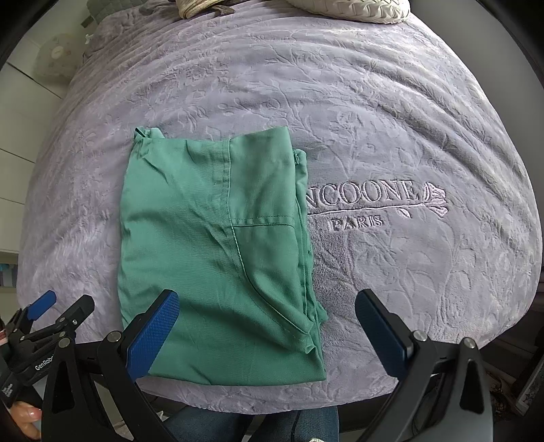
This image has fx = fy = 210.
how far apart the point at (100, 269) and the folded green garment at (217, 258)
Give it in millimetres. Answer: 258 mm
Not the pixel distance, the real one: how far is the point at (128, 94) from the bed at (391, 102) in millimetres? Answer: 555 mm
